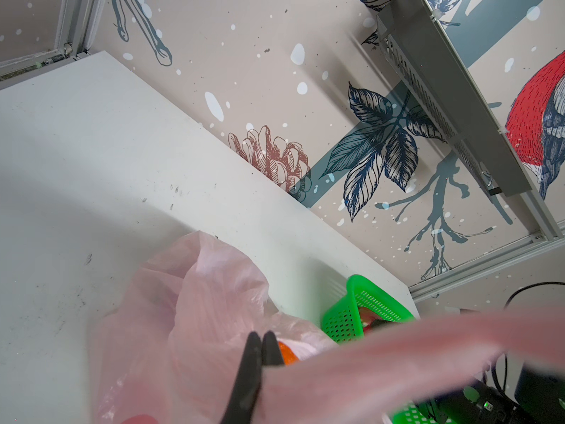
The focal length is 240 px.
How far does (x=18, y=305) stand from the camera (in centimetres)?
18.5

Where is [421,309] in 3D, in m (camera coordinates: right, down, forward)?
(0.508, 0.335, 0.942)

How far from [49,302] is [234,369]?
197 mm

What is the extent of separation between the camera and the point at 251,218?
0.486 meters

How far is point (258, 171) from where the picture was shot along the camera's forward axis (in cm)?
61.1

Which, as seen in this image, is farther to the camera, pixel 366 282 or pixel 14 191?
pixel 366 282

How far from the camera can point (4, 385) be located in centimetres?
16.1

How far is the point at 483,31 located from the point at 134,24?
65.9 cm

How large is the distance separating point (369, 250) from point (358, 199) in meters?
0.218

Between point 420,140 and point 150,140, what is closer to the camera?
point 150,140

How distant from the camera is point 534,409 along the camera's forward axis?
26.2 cm

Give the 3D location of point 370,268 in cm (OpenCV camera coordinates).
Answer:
(27.2, 16.5, 78.6)

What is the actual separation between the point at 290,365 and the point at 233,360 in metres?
0.071

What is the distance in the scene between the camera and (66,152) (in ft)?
0.916

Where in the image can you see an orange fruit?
(285, 354)

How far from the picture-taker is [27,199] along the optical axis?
225mm

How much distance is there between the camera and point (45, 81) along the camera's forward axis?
1.009ft

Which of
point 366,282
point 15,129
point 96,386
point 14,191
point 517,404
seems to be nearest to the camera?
point 96,386
